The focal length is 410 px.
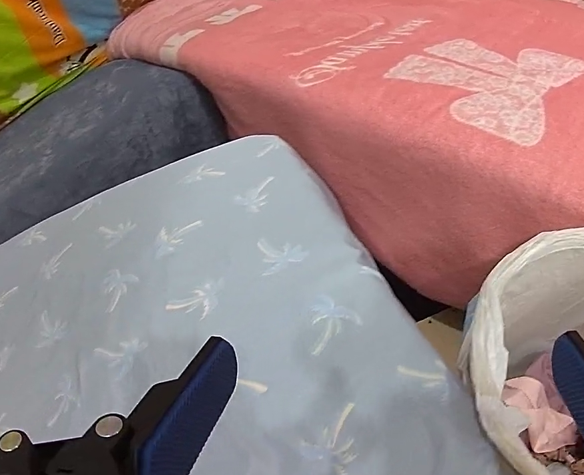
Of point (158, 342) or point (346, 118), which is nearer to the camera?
point (158, 342)

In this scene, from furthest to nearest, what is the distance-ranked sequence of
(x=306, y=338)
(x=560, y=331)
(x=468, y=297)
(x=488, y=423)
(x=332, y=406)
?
1. (x=468, y=297)
2. (x=560, y=331)
3. (x=306, y=338)
4. (x=332, y=406)
5. (x=488, y=423)

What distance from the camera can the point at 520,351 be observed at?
1.304 ft

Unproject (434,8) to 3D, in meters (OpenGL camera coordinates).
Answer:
(0.241, 0.425, -0.639)

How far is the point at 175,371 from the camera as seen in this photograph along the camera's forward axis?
306mm

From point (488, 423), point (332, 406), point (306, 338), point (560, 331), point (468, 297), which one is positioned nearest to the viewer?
point (488, 423)

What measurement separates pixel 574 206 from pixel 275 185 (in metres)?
0.299

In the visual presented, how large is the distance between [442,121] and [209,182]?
26.2cm

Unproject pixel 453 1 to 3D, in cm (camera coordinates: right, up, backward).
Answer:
(29.1, 46.5, -65.9)

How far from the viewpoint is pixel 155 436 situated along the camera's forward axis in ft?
0.254

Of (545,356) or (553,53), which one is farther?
(553,53)

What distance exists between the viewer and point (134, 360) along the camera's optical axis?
31.9cm

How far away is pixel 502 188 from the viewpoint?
0.346 metres

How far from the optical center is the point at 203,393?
99 millimetres

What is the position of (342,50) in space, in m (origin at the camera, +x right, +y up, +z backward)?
(0.063, 0.268, -0.545)

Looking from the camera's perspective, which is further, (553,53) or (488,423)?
(553,53)

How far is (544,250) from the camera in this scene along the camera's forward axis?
289 mm

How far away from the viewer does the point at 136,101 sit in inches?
27.05

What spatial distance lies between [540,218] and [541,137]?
0.089 meters

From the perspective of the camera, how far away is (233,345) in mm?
314

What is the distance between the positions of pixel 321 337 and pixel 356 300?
1.63 inches

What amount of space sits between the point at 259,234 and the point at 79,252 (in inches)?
8.64

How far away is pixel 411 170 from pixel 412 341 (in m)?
0.207
